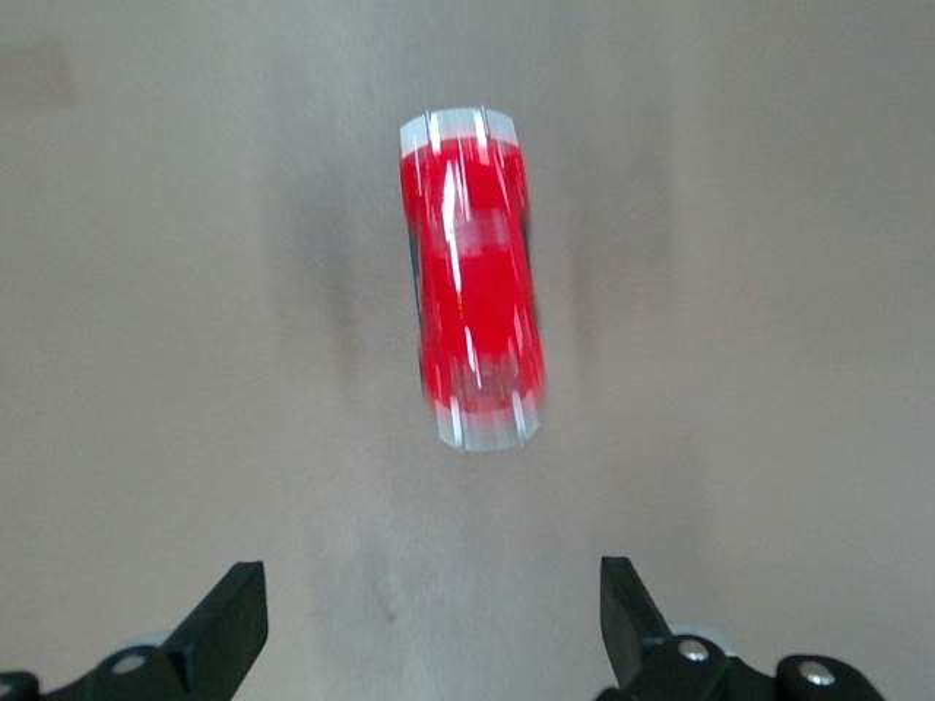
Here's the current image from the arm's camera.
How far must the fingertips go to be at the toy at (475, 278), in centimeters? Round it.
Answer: Close to 9 cm.
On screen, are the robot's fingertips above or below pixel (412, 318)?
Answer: The robot's fingertips appear below pixel (412, 318) in the picture.
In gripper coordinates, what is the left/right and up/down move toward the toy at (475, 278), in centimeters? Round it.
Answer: Move the gripper 1 cm to the right and 9 cm up.
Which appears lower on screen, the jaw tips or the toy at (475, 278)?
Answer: In the photo, the jaw tips appear lower than the toy at (475, 278).
